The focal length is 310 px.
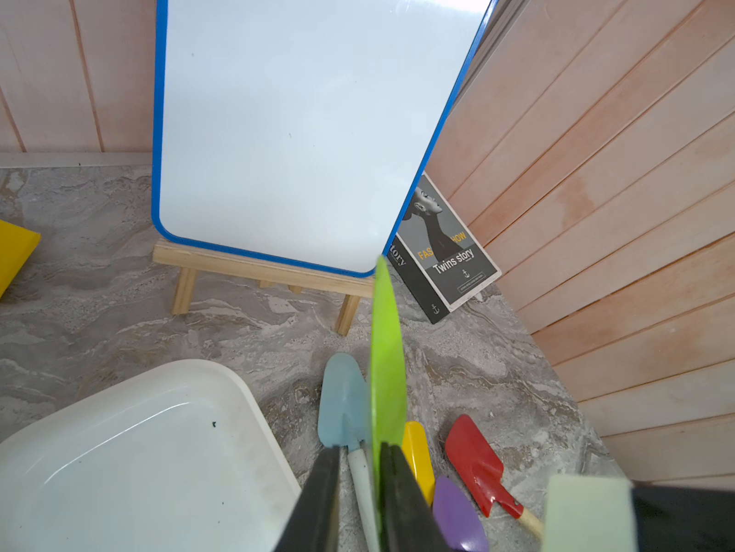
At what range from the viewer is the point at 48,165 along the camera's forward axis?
1.043 ft

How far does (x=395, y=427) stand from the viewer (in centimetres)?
9.7

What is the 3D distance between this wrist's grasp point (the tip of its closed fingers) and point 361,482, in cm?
23.8

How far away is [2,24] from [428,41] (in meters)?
0.357

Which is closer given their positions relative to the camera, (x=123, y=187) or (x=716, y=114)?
(x=123, y=187)

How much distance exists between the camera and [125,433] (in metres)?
0.240

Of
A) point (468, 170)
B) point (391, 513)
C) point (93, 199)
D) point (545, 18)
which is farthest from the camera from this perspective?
point (468, 170)

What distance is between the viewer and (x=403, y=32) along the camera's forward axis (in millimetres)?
220

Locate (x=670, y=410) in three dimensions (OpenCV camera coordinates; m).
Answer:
(0.477, 0.197, 0.495)

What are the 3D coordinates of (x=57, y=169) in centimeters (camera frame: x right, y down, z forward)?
(-32.6, -10.5, 31.6)

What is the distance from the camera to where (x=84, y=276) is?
0.282 meters

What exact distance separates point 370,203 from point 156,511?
11.28 inches

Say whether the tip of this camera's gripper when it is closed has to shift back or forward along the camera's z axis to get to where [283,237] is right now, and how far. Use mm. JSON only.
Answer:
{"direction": "forward", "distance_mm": 184}

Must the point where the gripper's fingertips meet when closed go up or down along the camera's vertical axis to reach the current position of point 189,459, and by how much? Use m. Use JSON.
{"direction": "down", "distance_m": 0.090}

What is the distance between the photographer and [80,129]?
342mm

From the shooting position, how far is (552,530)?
0.274ft

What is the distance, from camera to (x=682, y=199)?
17.35 inches

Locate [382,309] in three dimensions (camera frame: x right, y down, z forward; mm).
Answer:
(4, 10, 96)

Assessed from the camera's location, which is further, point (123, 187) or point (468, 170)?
point (468, 170)

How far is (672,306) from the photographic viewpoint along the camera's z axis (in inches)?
18.51

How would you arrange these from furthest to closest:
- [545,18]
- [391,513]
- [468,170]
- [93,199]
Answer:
1. [468,170]
2. [545,18]
3. [93,199]
4. [391,513]

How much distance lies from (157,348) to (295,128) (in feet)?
0.734

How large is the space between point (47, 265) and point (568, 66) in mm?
704

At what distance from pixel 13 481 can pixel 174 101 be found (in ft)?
0.870

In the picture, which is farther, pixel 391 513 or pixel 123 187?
pixel 123 187

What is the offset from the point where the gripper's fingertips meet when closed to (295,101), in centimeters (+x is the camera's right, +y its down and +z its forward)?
(-5.0, -17.0, 13.0)

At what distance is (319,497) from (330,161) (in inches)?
9.02
